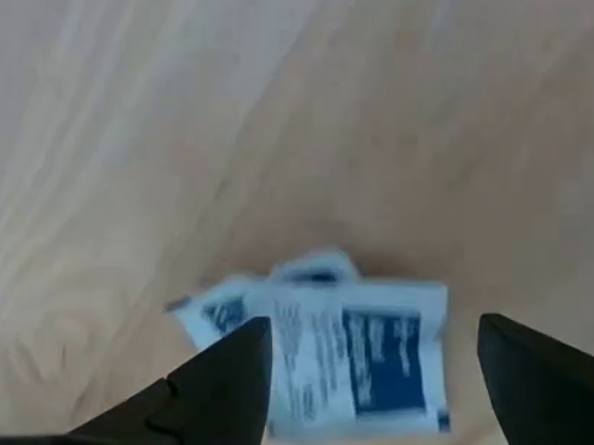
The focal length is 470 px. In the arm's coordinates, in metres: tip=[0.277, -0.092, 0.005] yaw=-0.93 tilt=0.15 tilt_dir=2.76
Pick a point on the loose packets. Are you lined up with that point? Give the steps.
Loose packets: pixel (332, 354)
Spot straight below the gripper: (372, 321)
Gap right in the picture: about -0.010 m
Gap up in the picture: about -0.010 m
Picture right, in the arm's axes = (cos(yaw), sin(yaw)) = (cos(-0.93), sin(-0.93)) = (0.598, -0.802)
Picture up, in the arm's axes = (-sin(yaw), cos(yaw)) = (0.802, 0.598)
Move = gap right * picture right + gap up * picture up = -0.010 * (0.598, -0.802) + (-0.010) * (0.802, 0.598) = (-0.014, 0.002) m
Target = tip + move = (0.277, -0.092) + (-0.014, 0.002) = (0.263, -0.090) m
Length of the move = sqrt((-0.014)^2 + 0.002^2) = 0.014 m
Lined up (within 0.02 m)? 0.014 < 0.02, so yes
